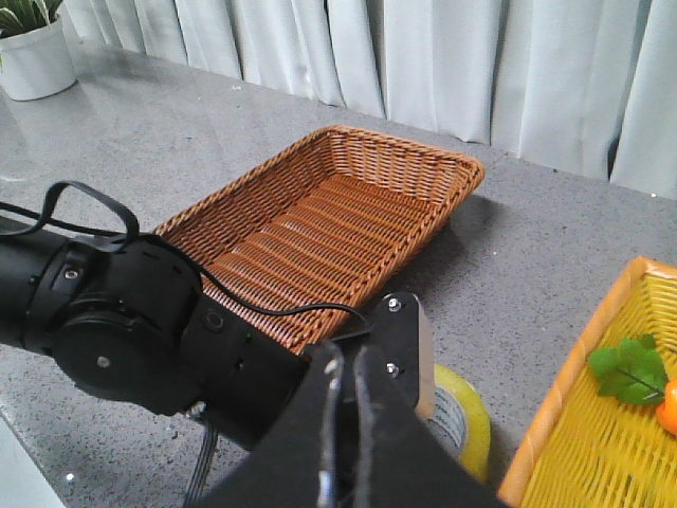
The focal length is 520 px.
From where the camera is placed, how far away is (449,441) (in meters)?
0.34

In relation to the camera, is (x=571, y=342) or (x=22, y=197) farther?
(x=22, y=197)

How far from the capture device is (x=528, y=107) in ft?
2.04

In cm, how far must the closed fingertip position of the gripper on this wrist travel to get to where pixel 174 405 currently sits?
15.3

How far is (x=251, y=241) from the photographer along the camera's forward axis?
1.938ft

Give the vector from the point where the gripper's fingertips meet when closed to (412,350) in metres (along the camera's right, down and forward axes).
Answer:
(0.033, 0.020, 0.132)

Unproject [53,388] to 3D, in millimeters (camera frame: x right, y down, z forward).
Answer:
(-262, 132, 474)

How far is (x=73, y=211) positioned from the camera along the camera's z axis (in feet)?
2.35

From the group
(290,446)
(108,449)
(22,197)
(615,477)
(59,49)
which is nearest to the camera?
(290,446)

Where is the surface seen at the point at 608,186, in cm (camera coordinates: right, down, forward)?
(31.1, -6.6, 61.1)

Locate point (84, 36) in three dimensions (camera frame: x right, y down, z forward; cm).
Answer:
(-69.3, -55.4, 140.2)

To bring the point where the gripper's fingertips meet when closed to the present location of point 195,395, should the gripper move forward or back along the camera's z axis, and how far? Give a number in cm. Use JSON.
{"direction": "forward", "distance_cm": 12.0}

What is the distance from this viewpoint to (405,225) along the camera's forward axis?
1.899ft

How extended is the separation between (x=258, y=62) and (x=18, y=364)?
0.66 metres

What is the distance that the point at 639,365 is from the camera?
14.37 inches

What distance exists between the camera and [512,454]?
14.80 inches

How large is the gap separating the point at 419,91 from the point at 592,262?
350 millimetres

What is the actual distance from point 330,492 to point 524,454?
0.927 ft

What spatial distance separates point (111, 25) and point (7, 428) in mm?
1102

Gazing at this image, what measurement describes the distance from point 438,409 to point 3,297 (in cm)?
26.7

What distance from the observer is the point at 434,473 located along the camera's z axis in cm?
6.8

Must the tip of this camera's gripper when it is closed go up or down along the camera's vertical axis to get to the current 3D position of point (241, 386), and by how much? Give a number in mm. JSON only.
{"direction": "down", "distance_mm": 36}

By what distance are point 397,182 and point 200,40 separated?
63.8cm

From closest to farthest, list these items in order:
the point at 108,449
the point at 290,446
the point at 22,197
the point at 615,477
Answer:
the point at 290,446 < the point at 615,477 < the point at 108,449 < the point at 22,197

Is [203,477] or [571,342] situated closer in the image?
[203,477]

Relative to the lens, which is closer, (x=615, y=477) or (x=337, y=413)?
(x=337, y=413)

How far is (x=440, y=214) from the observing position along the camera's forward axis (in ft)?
1.63
